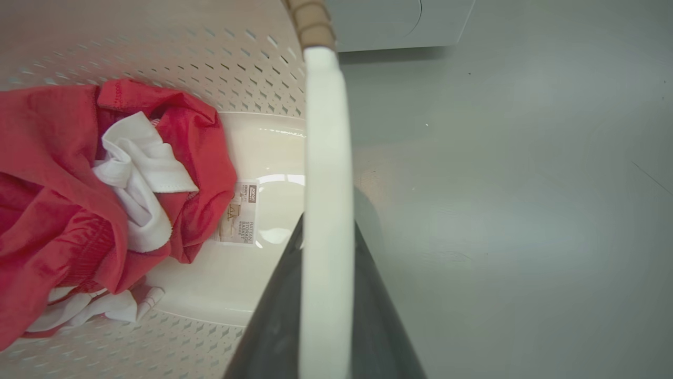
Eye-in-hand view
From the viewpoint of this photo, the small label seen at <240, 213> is 219 mm away.
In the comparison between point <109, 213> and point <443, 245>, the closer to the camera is point <109, 213>.
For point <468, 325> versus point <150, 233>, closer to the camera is point <150, 233>.
